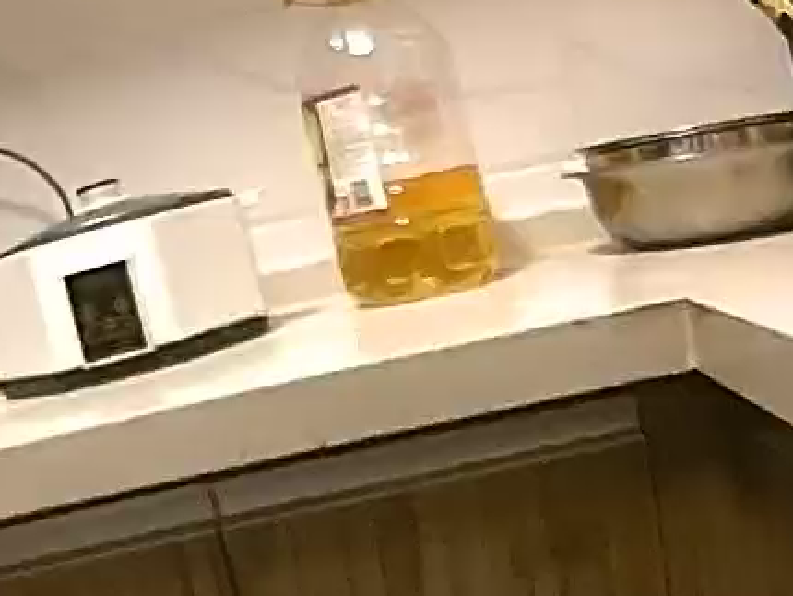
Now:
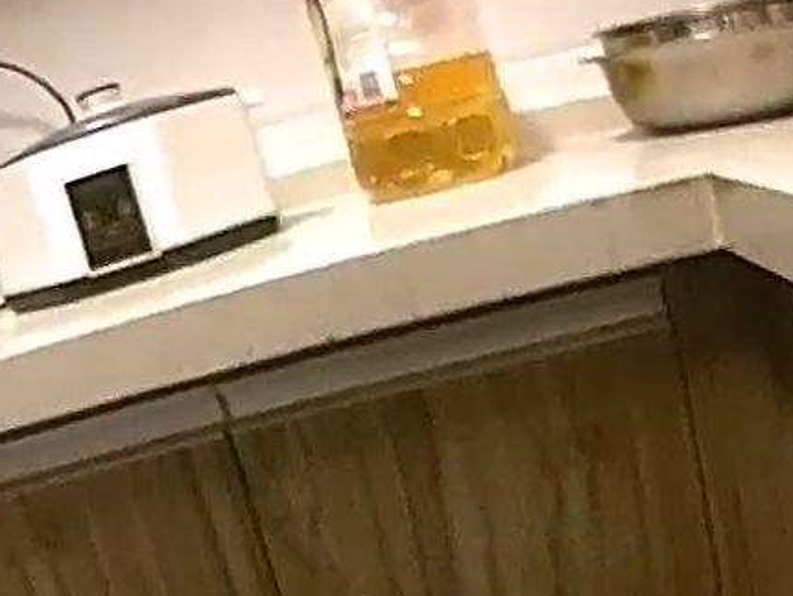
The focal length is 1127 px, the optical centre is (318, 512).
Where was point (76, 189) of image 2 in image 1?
[74, 282]
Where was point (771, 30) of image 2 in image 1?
[749, 151]
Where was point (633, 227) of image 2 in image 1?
[611, 348]
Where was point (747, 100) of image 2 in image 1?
[724, 219]
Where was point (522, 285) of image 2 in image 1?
[506, 398]
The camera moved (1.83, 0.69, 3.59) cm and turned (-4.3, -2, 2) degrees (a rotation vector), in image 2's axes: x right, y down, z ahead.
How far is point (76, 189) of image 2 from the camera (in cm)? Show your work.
In image 1: (74, 282)
Lens distortion: too large to triangulate
Estimated depth ≈ 90.9 cm
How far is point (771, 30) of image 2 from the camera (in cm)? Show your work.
In image 1: (749, 151)
Lens distortion: too large to triangulate
Estimated depth ≈ 88.8 cm
